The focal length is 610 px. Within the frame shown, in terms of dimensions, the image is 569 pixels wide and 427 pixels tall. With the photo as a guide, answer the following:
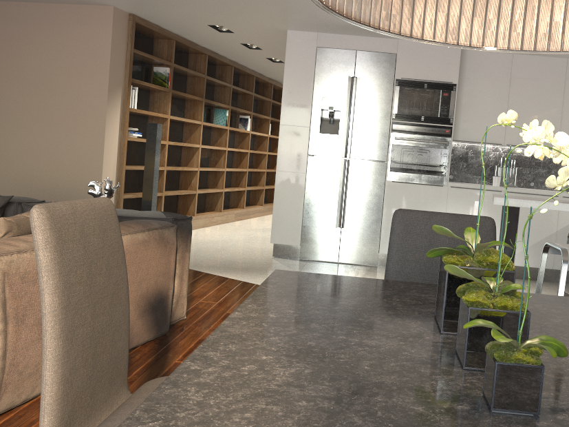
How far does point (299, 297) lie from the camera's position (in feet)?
5.09

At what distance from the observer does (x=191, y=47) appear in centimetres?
798

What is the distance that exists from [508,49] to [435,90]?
5.23m

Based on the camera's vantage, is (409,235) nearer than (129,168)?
Yes

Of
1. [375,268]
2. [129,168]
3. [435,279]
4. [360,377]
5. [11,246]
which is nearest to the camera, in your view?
[360,377]

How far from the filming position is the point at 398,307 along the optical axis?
4.96ft

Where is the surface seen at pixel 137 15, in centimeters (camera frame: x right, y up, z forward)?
(-158, 215, 675)

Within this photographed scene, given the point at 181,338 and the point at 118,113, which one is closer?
the point at 181,338

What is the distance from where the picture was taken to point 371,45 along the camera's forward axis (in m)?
6.46

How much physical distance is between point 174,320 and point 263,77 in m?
7.34

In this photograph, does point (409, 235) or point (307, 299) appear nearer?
point (307, 299)

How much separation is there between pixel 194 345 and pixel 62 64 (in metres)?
4.24

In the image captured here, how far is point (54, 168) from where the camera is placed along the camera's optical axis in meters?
6.75

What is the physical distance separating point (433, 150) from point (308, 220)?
5.16 ft

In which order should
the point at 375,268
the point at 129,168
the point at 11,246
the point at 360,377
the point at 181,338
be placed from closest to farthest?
1. the point at 360,377
2. the point at 11,246
3. the point at 181,338
4. the point at 375,268
5. the point at 129,168

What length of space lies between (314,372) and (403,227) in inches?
46.5

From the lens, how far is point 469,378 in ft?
3.35

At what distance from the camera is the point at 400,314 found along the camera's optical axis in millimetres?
1443

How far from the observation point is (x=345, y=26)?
6.10 metres

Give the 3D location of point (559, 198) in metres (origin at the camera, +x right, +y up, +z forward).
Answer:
(2.99, 0.16, 6.27)

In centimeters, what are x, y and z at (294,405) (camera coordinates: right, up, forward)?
(1, -27, 88)

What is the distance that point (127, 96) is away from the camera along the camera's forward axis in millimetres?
6754

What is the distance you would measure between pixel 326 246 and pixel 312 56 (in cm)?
209
